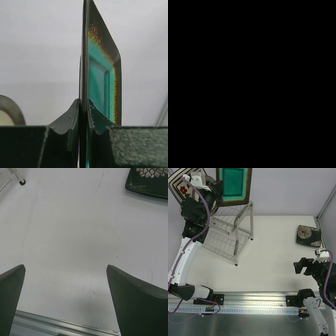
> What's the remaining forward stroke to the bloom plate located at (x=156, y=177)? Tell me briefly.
34 centimetres in the pointing direction.
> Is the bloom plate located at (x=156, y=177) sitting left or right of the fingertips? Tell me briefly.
Confirmed: right.
